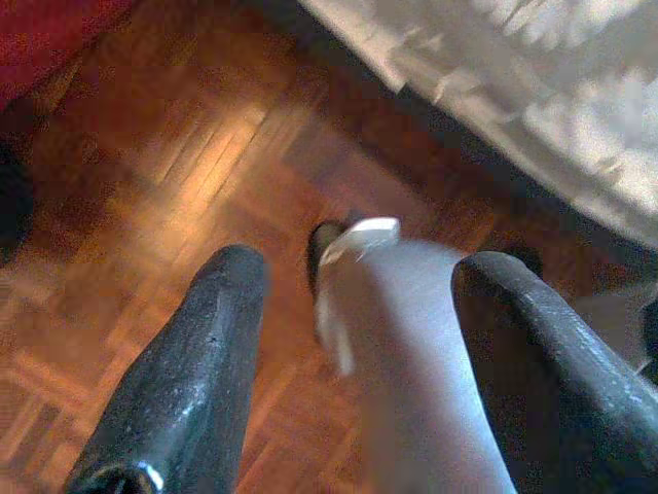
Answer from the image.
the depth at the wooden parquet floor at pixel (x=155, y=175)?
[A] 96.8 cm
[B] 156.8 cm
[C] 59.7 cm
[C] 59.7 cm
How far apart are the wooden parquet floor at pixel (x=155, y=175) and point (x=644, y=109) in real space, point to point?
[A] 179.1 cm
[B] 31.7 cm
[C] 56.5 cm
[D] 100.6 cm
[C] 56.5 cm
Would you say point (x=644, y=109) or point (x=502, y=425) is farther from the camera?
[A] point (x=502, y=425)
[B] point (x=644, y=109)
[B] point (x=644, y=109)
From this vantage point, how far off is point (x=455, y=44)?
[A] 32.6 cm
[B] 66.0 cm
[A] 32.6 cm
